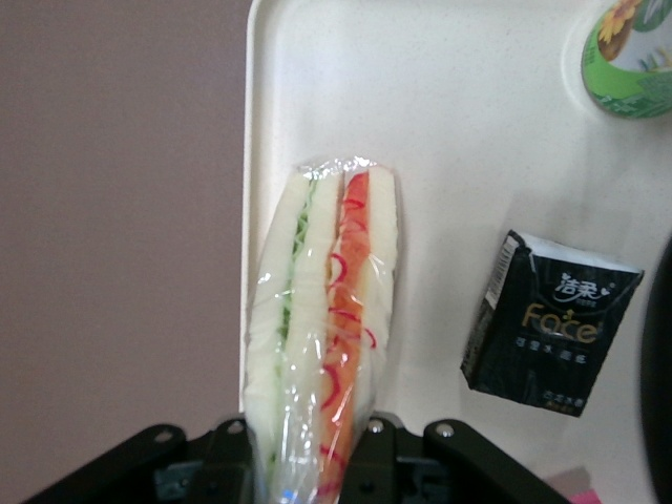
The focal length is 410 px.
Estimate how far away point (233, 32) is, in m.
0.19
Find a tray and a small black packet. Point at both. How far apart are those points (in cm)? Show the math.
Tray: at (460, 93), depth ~ 18.1 cm
Small black packet: at (557, 299), depth ~ 16.6 cm
Gap in the image plane ~ 9.8 cm
Depth gap = 18.1 - 16.6 = 1.5 cm
Distance = sqrt(gap in the image plane**2 + depth gap**2) = sqrt(9.8**2 + 1.5**2) = 9.9 cm
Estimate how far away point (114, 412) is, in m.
0.24
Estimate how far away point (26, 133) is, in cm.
20.8
